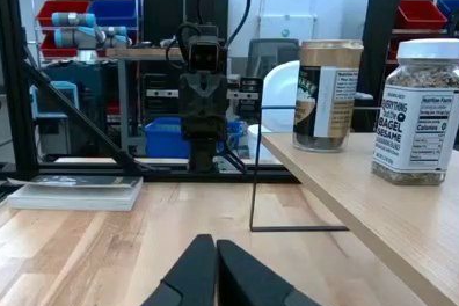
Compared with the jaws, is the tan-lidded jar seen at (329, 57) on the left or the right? The answer is right.
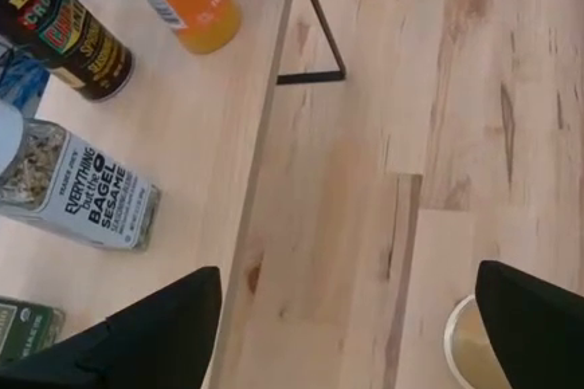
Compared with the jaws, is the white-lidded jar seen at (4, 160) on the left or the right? The answer is left.
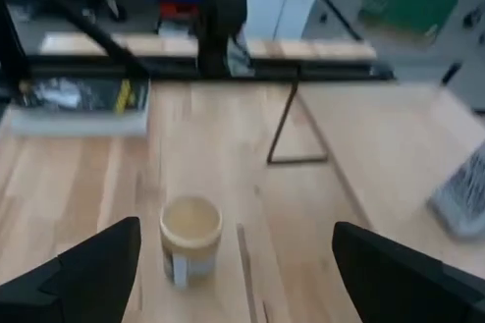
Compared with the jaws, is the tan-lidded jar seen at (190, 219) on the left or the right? The answer is left.
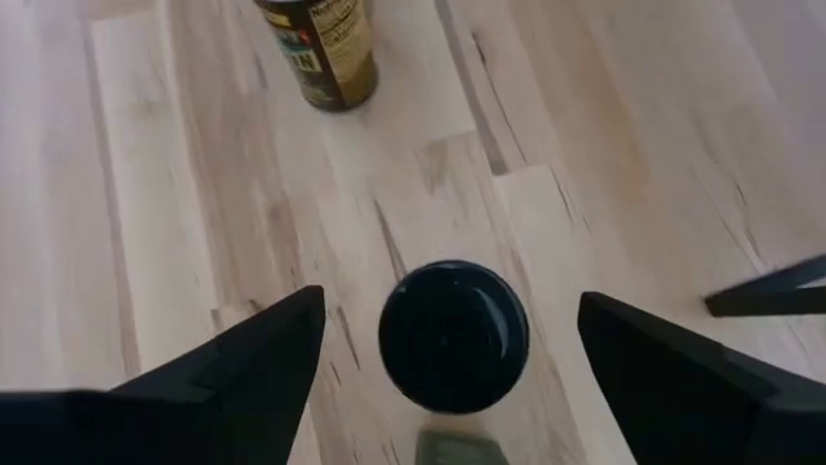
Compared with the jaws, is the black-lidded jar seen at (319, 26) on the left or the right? The answer is left.
